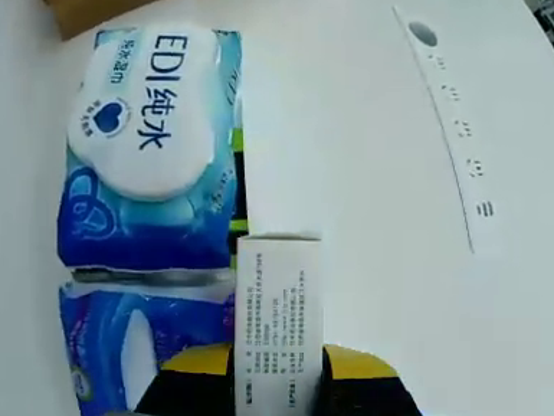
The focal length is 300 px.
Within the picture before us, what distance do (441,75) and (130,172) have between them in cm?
31.6

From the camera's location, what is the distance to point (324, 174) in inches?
8.47

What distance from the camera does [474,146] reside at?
26.4cm

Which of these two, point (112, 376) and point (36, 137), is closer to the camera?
point (112, 376)

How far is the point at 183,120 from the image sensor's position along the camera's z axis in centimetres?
12.9

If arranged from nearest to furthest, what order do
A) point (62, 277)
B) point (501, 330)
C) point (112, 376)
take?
1. point (112, 376)
2. point (62, 277)
3. point (501, 330)

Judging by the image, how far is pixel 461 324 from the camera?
21.6cm

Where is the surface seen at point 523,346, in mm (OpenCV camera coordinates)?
(275, 156, 231)

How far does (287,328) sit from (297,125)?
0.16 meters

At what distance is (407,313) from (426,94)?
20.7cm

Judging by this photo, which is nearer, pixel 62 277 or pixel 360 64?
pixel 62 277

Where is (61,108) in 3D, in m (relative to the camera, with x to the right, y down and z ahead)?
(-0.165, -0.075, 0.181)

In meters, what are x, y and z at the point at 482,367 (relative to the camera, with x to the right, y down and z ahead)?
(0.197, 0.154, 0.214)

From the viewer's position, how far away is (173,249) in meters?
0.14

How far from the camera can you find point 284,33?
0.781ft

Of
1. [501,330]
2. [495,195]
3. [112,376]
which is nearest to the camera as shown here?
[112,376]

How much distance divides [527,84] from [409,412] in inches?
21.11

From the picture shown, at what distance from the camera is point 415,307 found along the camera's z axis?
0.687 ft

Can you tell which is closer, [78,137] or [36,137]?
[78,137]

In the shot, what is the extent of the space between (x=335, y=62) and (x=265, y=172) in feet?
0.41

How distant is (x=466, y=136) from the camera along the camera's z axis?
0.26 metres

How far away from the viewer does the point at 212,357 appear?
8.8 cm

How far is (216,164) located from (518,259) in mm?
319
